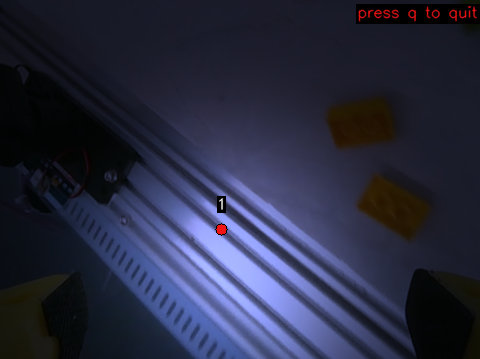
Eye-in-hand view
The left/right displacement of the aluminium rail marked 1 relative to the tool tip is 1.9 centimeters left.
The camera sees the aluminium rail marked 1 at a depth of 41.1 centimeters.
